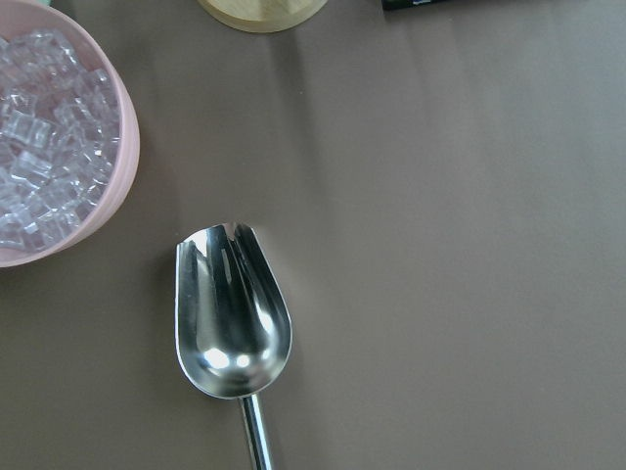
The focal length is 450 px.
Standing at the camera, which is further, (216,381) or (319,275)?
(319,275)

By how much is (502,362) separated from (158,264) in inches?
12.58

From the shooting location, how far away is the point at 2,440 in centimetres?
41.9

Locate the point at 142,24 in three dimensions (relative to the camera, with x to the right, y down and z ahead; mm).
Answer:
(-162, -197, 426)

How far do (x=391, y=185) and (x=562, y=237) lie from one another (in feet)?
0.51

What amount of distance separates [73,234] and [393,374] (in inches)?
11.14

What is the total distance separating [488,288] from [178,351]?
0.27 m

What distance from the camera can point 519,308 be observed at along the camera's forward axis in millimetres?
397

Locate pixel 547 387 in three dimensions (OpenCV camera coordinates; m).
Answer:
(0.203, 0.134, 0.393)

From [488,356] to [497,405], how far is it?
0.04 meters

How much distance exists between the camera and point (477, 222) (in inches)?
15.81

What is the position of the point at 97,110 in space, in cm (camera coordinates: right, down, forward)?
(-18.0, -10.2, 37.5)

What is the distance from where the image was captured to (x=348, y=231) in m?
0.41

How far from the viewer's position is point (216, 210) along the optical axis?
0.41 metres

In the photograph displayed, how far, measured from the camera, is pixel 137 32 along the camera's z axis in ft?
1.40

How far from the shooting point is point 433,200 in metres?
0.40

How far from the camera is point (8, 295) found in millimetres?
423

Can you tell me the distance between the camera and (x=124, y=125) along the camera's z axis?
0.33 meters

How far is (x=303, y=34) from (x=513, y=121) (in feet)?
0.67

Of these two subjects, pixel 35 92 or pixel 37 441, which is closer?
pixel 35 92
